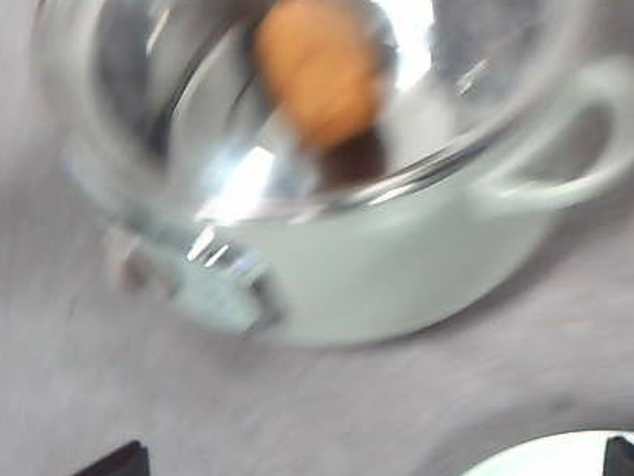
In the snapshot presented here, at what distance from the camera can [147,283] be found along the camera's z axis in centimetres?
33.5

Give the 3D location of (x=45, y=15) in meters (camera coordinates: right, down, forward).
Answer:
(-0.121, -0.100, 0.351)

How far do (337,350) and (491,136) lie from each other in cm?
16.0

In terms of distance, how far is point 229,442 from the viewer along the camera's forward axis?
0.372 metres

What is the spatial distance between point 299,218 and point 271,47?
0.136 metres

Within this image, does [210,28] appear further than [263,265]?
Yes

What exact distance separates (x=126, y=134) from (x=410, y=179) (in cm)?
15.2

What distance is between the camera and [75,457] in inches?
15.25

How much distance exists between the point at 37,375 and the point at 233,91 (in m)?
0.193

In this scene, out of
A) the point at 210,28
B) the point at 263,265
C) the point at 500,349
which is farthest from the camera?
the point at 210,28

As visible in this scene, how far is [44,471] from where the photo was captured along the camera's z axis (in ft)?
1.271

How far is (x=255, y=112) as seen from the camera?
43.4 centimetres

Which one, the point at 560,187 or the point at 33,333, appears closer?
the point at 560,187

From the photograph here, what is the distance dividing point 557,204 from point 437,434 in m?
0.138

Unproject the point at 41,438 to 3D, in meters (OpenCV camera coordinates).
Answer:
(-0.146, 0.107, 0.398)

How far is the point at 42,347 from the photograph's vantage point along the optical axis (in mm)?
426

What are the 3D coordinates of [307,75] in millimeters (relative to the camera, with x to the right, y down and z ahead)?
(-4, -77, 354)

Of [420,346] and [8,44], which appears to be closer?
[420,346]

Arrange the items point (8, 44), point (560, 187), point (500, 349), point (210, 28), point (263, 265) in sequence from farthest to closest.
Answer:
point (8, 44), point (210, 28), point (500, 349), point (263, 265), point (560, 187)

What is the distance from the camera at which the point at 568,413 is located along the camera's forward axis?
34.0cm

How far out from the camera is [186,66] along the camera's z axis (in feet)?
1.337

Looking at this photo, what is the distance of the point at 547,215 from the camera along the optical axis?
33.4cm

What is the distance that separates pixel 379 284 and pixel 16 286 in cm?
25.2
